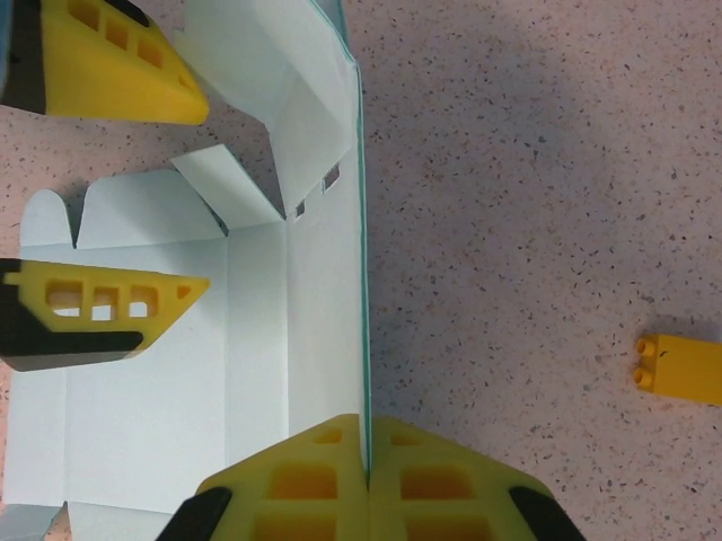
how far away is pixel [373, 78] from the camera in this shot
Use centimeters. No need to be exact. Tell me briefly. The range from the camera to pixel [373, 78] is 27 centimeters.
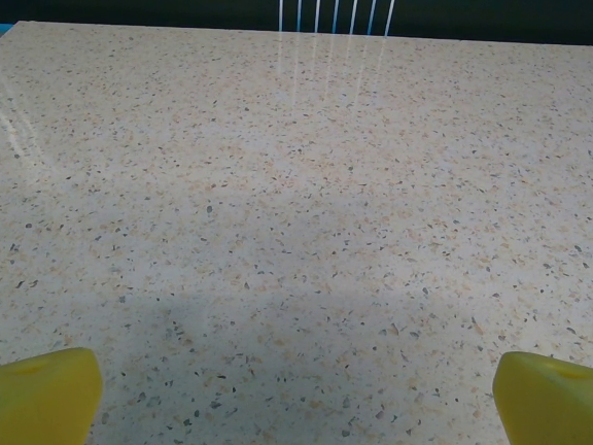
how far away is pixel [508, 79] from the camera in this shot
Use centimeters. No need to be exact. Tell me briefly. The range from the camera to pixel [508, 79] is 36 centimeters.
